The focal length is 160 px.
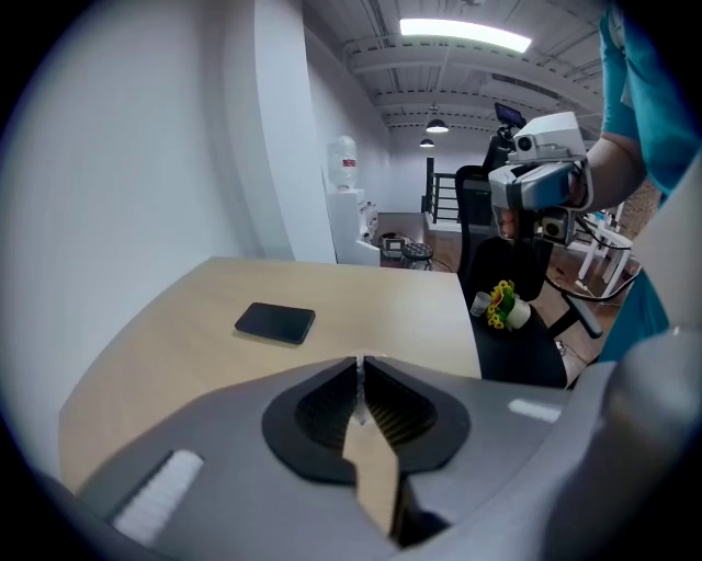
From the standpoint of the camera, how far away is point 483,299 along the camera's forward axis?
57.4cm

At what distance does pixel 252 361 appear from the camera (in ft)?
0.76

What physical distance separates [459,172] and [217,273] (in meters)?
0.96

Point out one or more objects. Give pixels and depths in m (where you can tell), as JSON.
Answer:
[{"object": "black chair seat", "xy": [527, 345]}, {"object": "small clear cup", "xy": [479, 304]}, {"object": "small white cup", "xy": [518, 316]}, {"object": "black phone", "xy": [275, 322], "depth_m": 0.288}]

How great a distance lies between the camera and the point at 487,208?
498 mm

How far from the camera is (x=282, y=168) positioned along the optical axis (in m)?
0.72

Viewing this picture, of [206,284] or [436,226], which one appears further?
[436,226]

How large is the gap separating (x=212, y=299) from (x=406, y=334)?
489mm

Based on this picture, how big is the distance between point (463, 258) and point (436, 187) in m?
2.46

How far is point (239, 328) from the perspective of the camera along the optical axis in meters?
0.28

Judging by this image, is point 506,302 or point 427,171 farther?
point 427,171

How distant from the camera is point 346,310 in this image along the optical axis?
31.2 cm

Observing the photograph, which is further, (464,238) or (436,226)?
(436,226)

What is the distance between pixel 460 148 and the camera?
13.050 feet

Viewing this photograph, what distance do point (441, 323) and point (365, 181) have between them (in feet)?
10.44

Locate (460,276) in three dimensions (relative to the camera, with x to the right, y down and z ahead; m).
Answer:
(0.453, -0.010, 0.622)

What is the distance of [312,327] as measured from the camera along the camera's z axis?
28.6 centimetres

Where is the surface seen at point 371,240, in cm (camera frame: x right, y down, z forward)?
(30.5, -60.2, 253.3)
